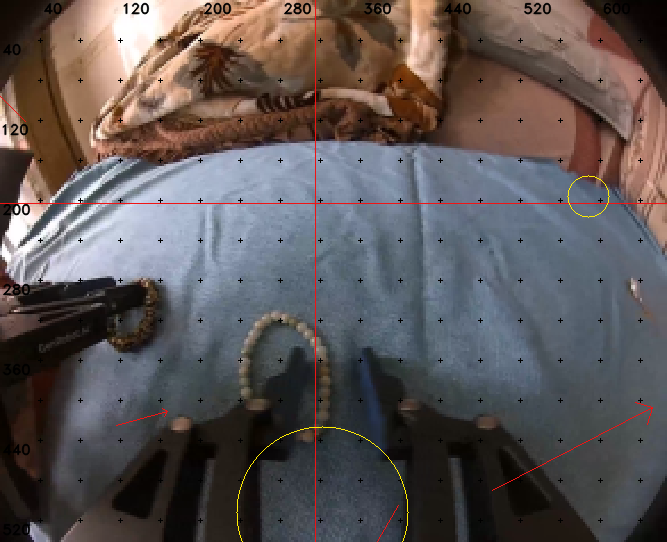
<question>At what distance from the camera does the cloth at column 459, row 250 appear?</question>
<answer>About 15.9 cm from the camera.</answer>
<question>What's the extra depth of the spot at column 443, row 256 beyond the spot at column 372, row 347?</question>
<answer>3.1 cm behind.</answer>
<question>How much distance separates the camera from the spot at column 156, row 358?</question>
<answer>It's roughly 12.8 cm from the lens.</answer>
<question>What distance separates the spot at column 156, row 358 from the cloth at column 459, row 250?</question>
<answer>The distance is about 21.0 cm.</answer>
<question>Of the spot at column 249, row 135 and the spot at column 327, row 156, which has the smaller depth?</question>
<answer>The closer one is the spot at column 327, row 156.</answer>
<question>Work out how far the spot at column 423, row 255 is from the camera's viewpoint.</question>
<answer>About 15.9 cm.</answer>
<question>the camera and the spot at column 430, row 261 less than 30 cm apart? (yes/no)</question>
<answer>Yes</answer>
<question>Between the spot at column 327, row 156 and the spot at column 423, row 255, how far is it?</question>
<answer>Somewhere around 17.2 cm.</answer>
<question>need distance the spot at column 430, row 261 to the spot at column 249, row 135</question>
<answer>~30.8 cm</answer>
